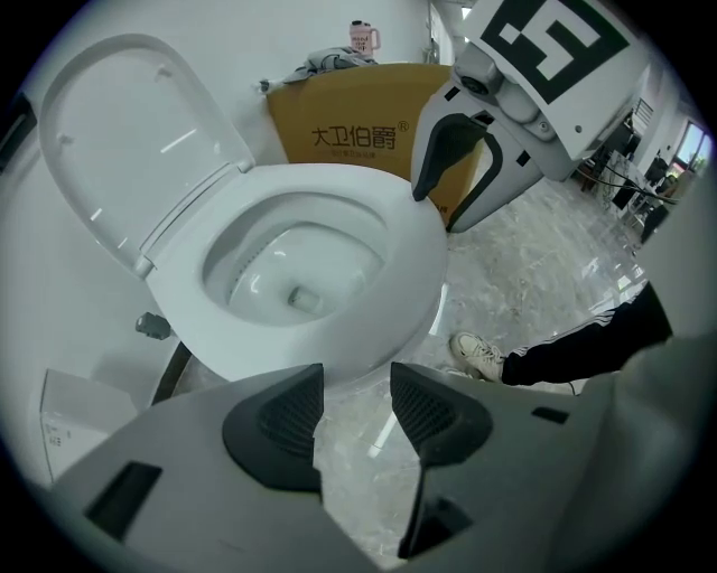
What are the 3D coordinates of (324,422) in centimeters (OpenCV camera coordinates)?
(-10.4, 44.2, 44.4)

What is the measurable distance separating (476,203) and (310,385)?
6.55 inches

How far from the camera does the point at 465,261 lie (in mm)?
679

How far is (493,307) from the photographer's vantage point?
0.562 m

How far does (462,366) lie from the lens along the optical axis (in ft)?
1.573

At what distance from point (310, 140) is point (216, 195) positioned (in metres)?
0.473

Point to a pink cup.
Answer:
(360,37)

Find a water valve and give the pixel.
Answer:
[151,326]

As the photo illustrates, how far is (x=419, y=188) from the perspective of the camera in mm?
148

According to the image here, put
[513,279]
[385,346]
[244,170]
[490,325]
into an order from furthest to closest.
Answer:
1. [513,279]
2. [490,325]
3. [244,170]
4. [385,346]

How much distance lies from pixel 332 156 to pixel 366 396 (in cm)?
89.2

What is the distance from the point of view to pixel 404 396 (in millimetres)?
77

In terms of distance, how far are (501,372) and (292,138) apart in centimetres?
113.0

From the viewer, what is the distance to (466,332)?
50.7cm

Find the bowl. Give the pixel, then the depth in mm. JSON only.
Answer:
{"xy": [392, 263], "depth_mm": 130}

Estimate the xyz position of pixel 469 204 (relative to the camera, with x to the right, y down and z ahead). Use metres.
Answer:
(0.092, -0.065, 0.114)

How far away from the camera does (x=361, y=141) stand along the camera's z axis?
483 millimetres

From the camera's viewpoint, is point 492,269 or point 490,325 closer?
point 490,325

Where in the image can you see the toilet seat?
(113, 147)

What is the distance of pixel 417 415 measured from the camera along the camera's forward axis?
6.6 centimetres

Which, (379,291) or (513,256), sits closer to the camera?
(379,291)
